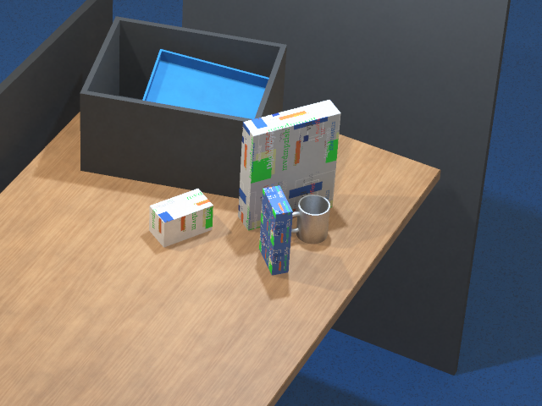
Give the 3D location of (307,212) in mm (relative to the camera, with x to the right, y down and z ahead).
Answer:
(81, 21, 4912)

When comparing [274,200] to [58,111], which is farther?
[58,111]

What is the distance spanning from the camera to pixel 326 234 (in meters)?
4.89

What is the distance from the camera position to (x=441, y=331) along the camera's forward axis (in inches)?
228.57

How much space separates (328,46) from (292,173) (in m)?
0.66

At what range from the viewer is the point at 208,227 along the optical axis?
489.2 cm

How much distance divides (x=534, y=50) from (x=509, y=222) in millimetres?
845

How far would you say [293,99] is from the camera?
5583 mm

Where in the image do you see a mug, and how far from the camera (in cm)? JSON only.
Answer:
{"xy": [312, 219], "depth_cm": 484.0}

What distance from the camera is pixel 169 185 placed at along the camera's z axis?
5.01 m

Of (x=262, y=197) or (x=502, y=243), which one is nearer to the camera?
(x=262, y=197)

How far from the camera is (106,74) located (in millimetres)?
5067

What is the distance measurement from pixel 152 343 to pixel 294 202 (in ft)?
1.67

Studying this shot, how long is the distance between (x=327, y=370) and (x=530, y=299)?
638mm

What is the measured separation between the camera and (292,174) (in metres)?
4.86

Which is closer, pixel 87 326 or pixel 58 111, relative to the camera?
pixel 87 326

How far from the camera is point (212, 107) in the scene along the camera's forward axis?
5063 millimetres

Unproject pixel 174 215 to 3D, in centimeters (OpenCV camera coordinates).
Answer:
(-20.9, 2.6, 482.5)
